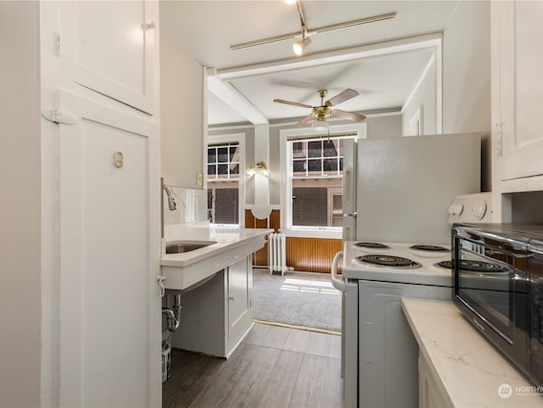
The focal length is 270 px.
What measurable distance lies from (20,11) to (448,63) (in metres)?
2.72

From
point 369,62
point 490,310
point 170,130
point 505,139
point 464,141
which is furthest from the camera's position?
point 369,62

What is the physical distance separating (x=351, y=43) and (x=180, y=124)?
1678mm

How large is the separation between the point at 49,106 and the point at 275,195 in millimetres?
3835

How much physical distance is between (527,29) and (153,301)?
5.43ft

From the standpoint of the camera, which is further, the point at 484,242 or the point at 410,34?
the point at 410,34

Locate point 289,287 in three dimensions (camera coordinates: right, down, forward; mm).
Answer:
(240, 1132, 3654)

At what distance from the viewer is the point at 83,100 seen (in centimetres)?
89

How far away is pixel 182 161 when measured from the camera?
245 centimetres

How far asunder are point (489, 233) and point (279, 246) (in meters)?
3.65

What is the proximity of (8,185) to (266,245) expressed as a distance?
3838 mm

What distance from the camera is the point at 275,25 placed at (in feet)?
6.98

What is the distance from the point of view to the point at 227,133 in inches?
189

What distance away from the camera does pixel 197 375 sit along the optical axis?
180cm

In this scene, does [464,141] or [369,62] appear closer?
[464,141]

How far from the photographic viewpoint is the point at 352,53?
244 cm

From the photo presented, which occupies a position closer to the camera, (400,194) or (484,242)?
(484,242)

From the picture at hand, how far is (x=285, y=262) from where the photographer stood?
438 cm

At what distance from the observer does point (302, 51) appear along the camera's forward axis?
2085 millimetres

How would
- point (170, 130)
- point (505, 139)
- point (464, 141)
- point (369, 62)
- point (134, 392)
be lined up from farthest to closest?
point (369, 62)
point (170, 130)
point (464, 141)
point (134, 392)
point (505, 139)

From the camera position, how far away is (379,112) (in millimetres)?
4110

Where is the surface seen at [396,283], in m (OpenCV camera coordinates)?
(0.50, 0.32, 1.08)

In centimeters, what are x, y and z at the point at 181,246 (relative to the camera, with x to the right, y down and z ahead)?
(-65, 31, 190)
